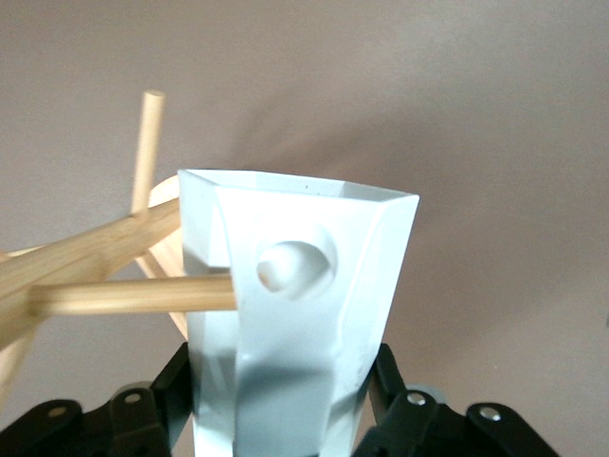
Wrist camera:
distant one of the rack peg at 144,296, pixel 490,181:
pixel 490,181
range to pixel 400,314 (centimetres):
39.9
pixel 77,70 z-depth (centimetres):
32.6
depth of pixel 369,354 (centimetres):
12.7
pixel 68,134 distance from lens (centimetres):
33.4
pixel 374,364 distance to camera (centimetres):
13.9
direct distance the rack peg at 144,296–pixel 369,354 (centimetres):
7.5
